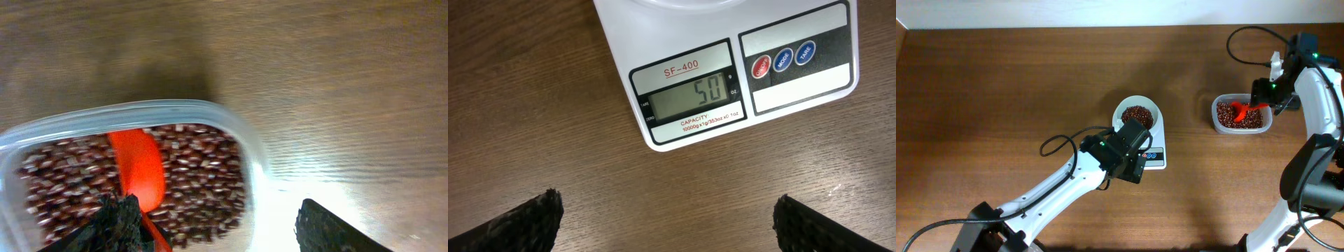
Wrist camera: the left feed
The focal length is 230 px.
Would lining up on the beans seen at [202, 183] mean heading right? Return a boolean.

False

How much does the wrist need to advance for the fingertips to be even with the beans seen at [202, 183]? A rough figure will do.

5 cm.

